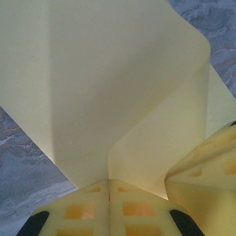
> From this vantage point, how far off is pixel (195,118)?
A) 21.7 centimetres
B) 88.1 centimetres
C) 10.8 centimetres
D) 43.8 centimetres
C
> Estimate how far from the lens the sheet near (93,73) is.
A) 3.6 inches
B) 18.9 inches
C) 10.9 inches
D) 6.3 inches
A
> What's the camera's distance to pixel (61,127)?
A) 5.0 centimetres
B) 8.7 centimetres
B
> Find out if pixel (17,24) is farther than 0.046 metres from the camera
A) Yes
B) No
A
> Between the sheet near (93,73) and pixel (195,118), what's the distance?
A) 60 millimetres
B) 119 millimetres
A
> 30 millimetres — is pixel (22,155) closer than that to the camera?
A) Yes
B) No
B
